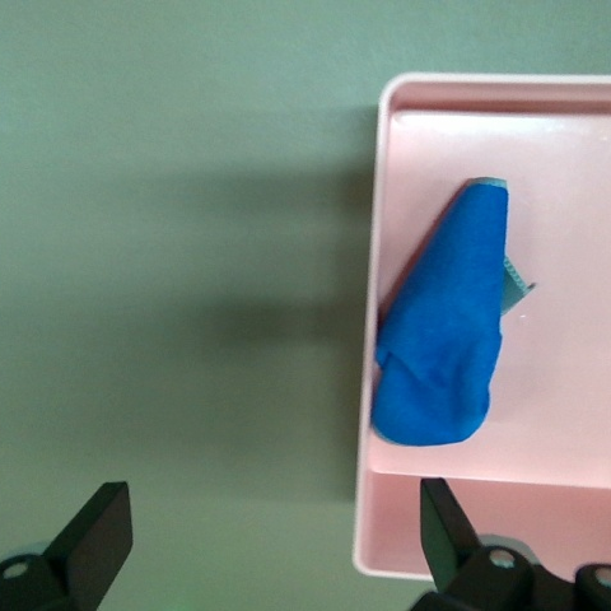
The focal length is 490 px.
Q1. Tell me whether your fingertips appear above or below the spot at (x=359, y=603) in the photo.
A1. above

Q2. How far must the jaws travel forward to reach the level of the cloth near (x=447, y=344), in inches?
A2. around 7.3 in

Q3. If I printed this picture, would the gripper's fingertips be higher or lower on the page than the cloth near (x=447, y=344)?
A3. lower

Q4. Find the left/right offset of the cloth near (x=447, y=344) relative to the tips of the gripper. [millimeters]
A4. right 110 mm

